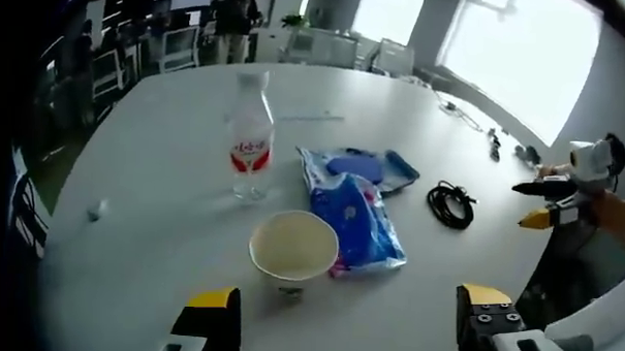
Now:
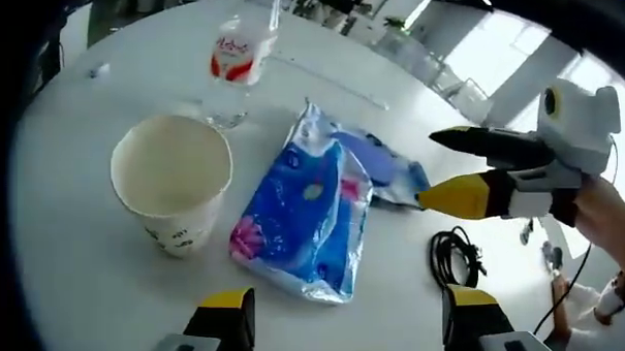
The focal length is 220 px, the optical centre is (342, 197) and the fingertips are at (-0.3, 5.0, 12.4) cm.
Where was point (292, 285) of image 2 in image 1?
[379, 267]
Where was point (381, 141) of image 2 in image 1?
[359, 149]
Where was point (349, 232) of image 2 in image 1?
[382, 223]
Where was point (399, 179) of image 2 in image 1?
[386, 171]
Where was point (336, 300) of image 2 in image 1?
[402, 262]
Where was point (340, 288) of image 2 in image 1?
[397, 256]
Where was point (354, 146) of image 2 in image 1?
[347, 165]
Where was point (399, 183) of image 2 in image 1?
[387, 174]
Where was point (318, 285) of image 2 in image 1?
[389, 260]
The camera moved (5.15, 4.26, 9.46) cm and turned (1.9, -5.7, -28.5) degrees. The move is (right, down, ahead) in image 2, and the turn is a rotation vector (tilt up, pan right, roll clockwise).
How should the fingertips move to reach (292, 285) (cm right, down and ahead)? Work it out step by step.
Same point in image 1: (379, 267)
Lens distortion: small
With the camera's turn undone = (379, 267) rotated by (-1.9, 5.7, 28.5) degrees = (361, 291)
Shift in x = 361 - 292 = 69 px
Pixels from centre = 361 - 342 = 19 px
Depth = (focal length * move right - pixels from centre * move ahead) / shift = (220 * 5.15 - 19 * 9.46) / 69 = (1133 - 179.74) / 69 = 953.26 / 69 = 13.8 cm
Right of the camera ≈ -3.4 cm
Down from the camera ≈ 5.9 cm
From the fingertips = (right, down, depth) - fingertips = (-3.4, 5.9, 13.8) - (-0.3, 5.0, 12.4) = (-3.1, 0.9, 1.4) cm
Would the fingertips close on that exact spot? maybe
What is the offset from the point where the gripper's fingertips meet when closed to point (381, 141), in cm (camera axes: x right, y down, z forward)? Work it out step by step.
Same point in image 1: (359, 149)
Lens distortion: small
With the camera's turn undone = (359, 149) rotated by (-1.9, 5.7, 28.5) degrees = (400, 175)
Shift in y = 175 - 141 = 34 px
Pixels from centre = 175 - 197 = -22 px
Depth = (focal length * move down - pixels from centre * move ahead) / shift = (220 * 4.26 - (-22) * 9.46) / 34 = (937.2 - (-208.12)) / 34 = 1145.32 / 34 = 33.7 cm
Right of the camera ≈ 6.1 cm
Down from the camera ≈ -8.9 cm
From the fingertips = (right, down, depth) - fingertips = (6.1, -8.9, 33.7) - (-0.3, 5.0, 12.4) = (6.4, -13.9, 21.3) cm
Would the fingertips close on that exact spot? no
